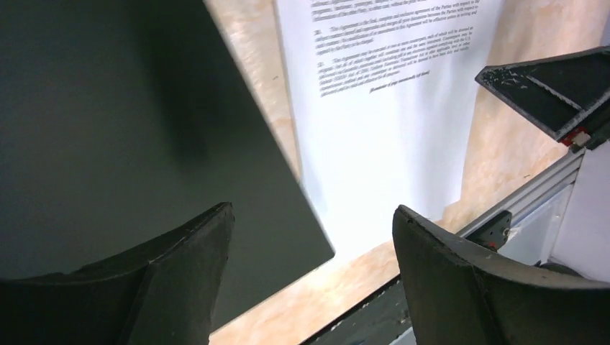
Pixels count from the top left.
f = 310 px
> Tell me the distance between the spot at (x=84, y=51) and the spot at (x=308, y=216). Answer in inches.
Best guess: 7.6 in.
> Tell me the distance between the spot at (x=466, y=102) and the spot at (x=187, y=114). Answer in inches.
Best guess: 11.0 in.
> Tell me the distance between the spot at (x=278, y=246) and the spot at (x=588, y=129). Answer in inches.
Best guess: 10.0 in.
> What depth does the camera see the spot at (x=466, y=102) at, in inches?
About 12.8 in from the camera.
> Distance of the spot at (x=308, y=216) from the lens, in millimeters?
Estimated at 275 mm.
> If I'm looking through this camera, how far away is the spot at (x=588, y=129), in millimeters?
Maybe 225 mm.
